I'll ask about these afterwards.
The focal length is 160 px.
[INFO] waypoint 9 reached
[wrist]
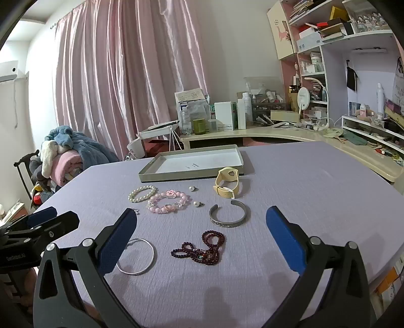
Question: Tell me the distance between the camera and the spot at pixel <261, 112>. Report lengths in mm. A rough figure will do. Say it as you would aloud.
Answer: one thousand seventy-three millimetres

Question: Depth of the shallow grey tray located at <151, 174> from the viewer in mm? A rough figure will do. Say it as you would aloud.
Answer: four hundred fifteen millimetres

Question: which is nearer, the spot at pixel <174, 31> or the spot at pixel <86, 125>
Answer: the spot at pixel <174, 31>

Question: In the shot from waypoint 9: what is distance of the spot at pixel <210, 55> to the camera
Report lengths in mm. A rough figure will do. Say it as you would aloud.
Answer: one thousand forty-four millimetres

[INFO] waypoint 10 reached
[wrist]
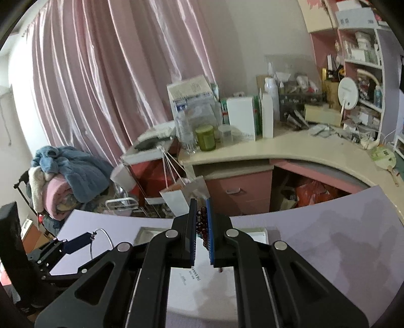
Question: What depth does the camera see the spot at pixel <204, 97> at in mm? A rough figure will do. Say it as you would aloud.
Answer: six hundred thirty-one millimetres

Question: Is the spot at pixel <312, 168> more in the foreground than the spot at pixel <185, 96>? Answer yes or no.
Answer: yes

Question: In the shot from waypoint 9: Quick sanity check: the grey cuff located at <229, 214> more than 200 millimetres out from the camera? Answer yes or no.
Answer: yes

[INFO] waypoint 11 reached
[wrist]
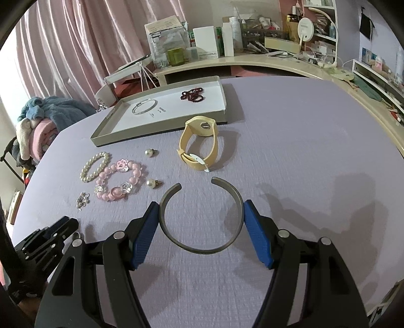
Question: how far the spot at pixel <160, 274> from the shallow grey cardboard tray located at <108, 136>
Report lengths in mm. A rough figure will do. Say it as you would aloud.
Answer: two hundred sixty-nine millimetres

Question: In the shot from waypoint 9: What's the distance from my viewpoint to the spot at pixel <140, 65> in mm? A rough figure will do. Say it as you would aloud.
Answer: one thousand forty-six millimetres

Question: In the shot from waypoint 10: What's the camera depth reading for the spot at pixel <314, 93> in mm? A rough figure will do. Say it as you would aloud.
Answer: six hundred fifty millimetres

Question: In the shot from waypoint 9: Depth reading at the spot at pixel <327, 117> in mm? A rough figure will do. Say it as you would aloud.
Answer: six hundred ninety-one millimetres

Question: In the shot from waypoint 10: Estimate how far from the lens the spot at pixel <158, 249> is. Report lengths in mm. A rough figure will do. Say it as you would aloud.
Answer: sixty-six millimetres

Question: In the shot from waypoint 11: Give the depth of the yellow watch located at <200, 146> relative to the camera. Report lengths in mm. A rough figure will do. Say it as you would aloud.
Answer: two hundred thirty-two millimetres

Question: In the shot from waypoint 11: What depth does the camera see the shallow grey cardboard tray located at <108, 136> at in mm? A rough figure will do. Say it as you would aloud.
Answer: two hundred seventy-three millimetres

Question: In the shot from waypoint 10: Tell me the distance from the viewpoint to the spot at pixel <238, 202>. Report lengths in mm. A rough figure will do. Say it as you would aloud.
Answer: seven hundred fifty-five millimetres

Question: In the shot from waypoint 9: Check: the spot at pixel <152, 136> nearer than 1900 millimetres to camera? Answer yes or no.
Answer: yes

